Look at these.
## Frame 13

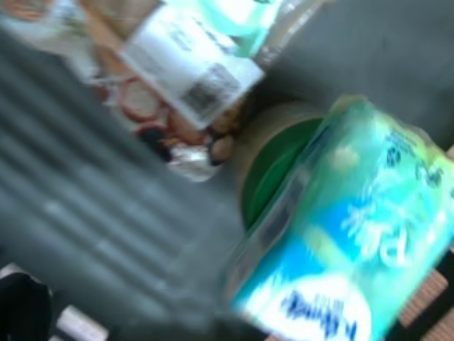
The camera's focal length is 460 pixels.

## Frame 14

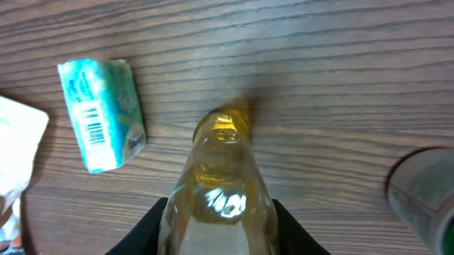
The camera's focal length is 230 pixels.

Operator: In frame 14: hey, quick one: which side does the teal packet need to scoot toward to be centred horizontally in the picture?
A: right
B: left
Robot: A
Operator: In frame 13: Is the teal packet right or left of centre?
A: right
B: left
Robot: A
